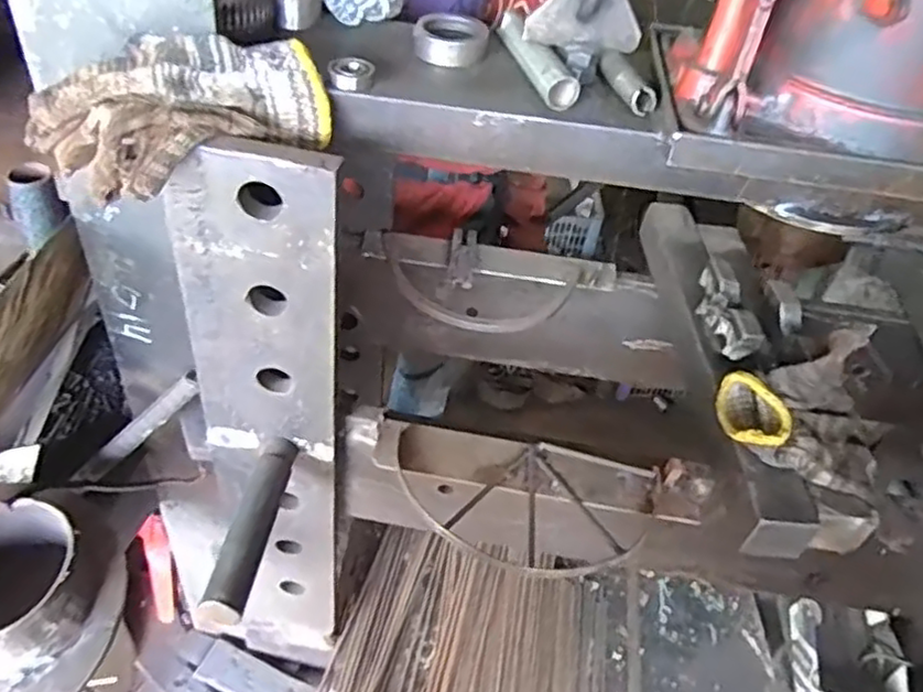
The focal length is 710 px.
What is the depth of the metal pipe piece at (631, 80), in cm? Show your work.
Opposite edges: (601, 55), (652, 113)
Real span ≈ 5.9 cm
Span in pixels = √((652 - 601)² + (113 - 55)²) = 77 px
Depth = focal length · real span / span in pixels = 710 · 5.9 / 77 = 54.4 cm
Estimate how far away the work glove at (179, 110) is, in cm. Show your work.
Opposite edges: (28, 147), (316, 66)
Real span ≈ 21.5 cm
Span in pixels = √((316 - 28)² + (147 - 66)²) = 299 px
Depth = focal length · real span / span in pixels = 710 · 21.5 / 299 = 51.1 cm
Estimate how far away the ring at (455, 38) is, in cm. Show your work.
Opposite edges: (413, 40), (489, 40)
Real span ≈ 6.3 cm
Span in pixels = 489 - 413 = 76 px
Depth = focal length · real span / span in pixels = 710 · 6.3 / 76 = 58.9 cm
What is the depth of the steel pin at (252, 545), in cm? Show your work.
Opposite edges: (281, 438), (212, 632)
Real span ≈ 17.6 cm
Span in pixels = √((281 - 212)² + (632 - 438)²) = 206 px
Depth = focal length · real span / span in pixels = 710 · 17.6 / 206 = 60.7 cm
